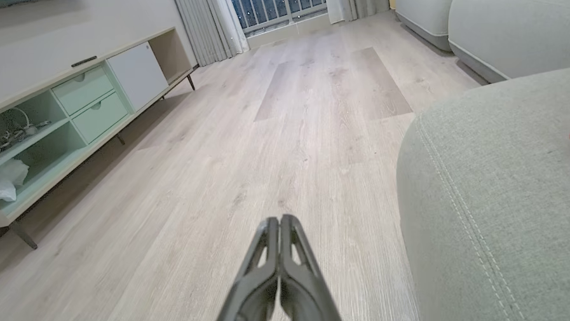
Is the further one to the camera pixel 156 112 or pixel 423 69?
pixel 156 112

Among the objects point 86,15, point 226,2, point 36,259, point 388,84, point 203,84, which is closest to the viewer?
point 36,259

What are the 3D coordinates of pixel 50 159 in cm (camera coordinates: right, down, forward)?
(-109.4, -0.6, 143.5)

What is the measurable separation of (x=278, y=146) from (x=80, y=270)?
0.82m

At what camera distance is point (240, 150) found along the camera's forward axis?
139.5 cm

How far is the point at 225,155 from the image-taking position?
55.08 inches

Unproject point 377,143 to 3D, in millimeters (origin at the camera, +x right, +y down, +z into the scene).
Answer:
(324, -58, 1118)

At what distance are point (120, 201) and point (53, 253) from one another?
29.9 centimetres

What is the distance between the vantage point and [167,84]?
2.21 meters

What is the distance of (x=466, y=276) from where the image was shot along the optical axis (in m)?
0.25

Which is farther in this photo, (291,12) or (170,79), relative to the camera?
(291,12)

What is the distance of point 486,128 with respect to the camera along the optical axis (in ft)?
1.18

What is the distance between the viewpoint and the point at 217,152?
57.27 inches

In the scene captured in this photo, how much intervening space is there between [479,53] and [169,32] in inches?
83.92

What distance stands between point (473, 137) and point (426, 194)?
0.08 meters

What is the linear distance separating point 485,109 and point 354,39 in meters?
2.39

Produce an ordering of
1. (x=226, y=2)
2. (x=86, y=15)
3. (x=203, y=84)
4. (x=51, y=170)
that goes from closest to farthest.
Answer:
(x=51, y=170) < (x=86, y=15) < (x=203, y=84) < (x=226, y=2)

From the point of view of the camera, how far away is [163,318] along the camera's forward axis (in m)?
0.71

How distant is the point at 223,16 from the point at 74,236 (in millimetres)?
2889

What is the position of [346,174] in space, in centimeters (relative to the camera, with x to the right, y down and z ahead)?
(19.3, 4.6, 100.5)

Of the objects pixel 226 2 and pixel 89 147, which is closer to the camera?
pixel 89 147

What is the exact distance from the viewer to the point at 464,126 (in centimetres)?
38.4

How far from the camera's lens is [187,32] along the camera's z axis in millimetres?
3468
